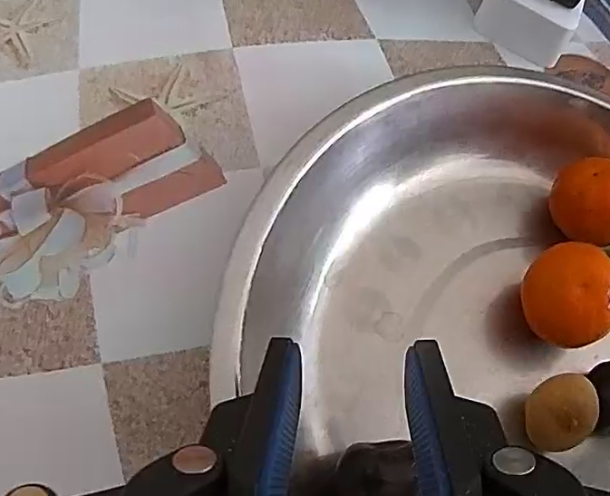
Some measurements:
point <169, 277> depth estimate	18 centimetres
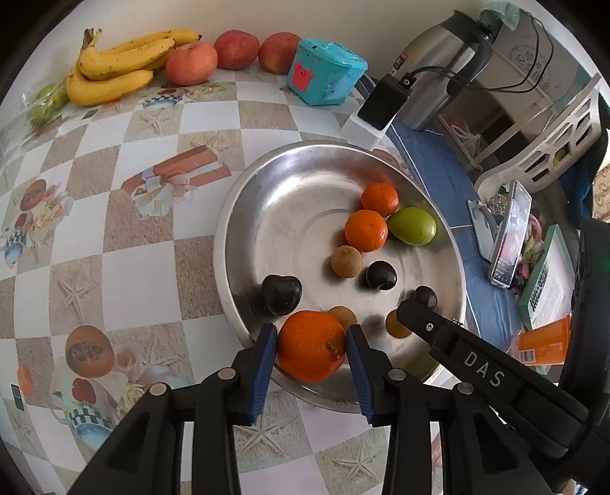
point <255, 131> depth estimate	21 centimetres
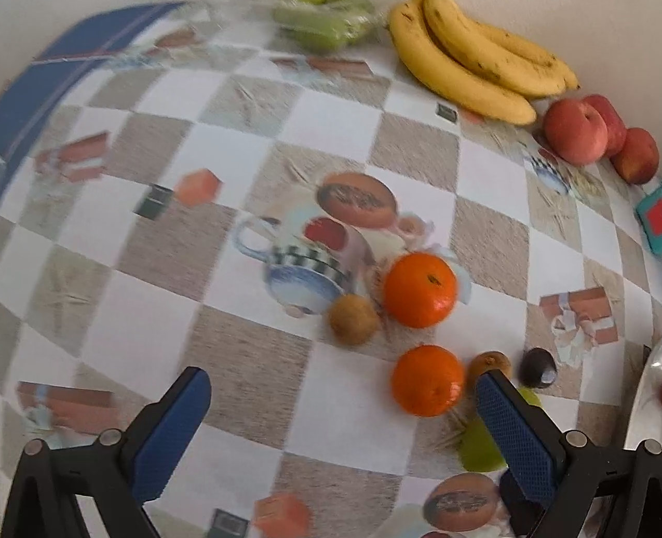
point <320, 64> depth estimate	25 centimetres
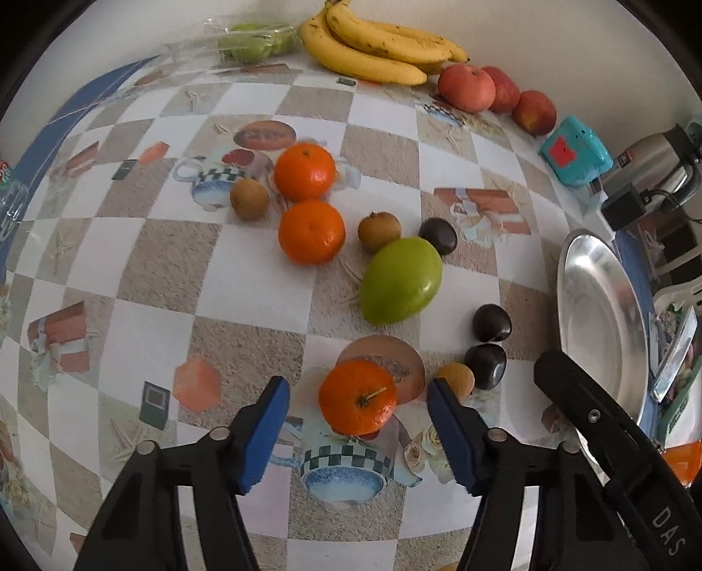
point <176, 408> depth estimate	12 centimetres
